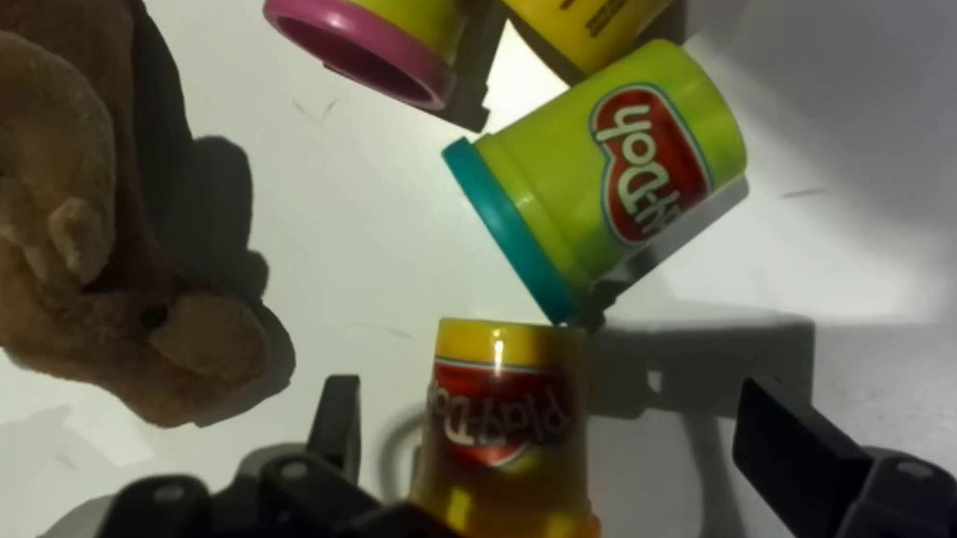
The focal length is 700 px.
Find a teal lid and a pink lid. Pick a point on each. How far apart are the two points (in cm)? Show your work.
Teal lid: at (480, 187), depth ≈ 15.1 cm
Pink lid: at (331, 19), depth ≈ 15.6 cm
Difference in the image plane ≈ 5.0 cm
Depth difference = 15.6 − 15.1 = 0.5 cm
Distance = √(difference in the image plane² + depth difference²) = √(5.0² + 0.5²) = 5.0 cm
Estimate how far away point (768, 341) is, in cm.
18.2
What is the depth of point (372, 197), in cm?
20.9
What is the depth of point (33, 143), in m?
0.16
